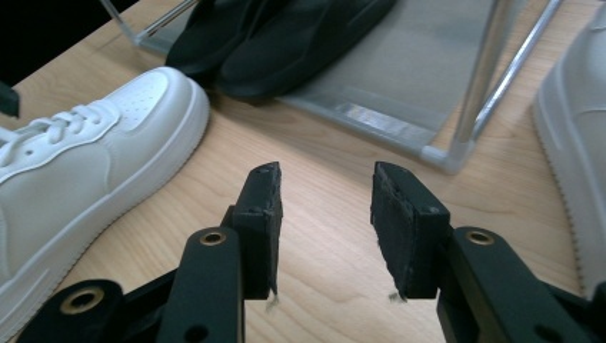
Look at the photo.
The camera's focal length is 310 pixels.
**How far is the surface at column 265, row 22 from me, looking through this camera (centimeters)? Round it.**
33 cm

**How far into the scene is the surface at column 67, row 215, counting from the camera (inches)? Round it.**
9 in

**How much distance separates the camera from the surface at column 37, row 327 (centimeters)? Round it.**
5 cm

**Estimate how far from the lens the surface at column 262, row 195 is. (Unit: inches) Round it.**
3 in

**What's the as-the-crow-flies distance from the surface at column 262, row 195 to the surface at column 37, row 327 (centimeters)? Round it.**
5 cm

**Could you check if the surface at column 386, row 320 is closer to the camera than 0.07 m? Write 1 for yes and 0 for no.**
0

